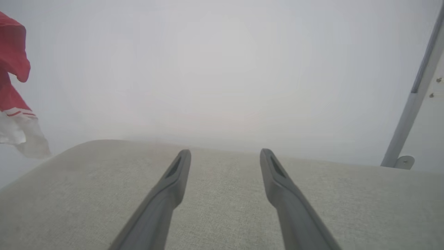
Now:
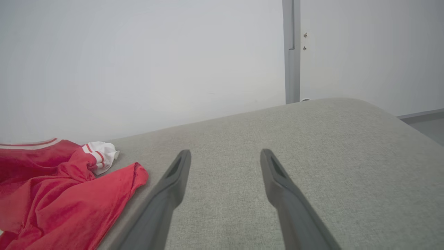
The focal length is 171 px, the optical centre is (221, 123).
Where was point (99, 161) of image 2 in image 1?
hidden
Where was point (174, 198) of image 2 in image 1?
on the gripper
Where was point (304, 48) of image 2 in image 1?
[431, 95]
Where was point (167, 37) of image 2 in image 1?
[259, 51]
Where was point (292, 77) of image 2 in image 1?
[401, 127]
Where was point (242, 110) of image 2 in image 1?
[321, 150]
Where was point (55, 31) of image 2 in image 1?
[147, 25]
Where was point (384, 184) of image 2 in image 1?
out of view
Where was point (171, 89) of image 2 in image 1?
[244, 106]
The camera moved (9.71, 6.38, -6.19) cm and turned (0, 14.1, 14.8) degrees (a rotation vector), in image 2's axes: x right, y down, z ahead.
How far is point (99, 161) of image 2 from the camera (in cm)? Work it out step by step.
Match in image 1: hidden, so can't triangulate
Estimated depth ≈ 30.9 cm
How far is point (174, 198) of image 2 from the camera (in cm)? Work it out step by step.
Match in image 1: it moves with the camera, so can't triangulate
Estimated depth ≈ 8.1 cm
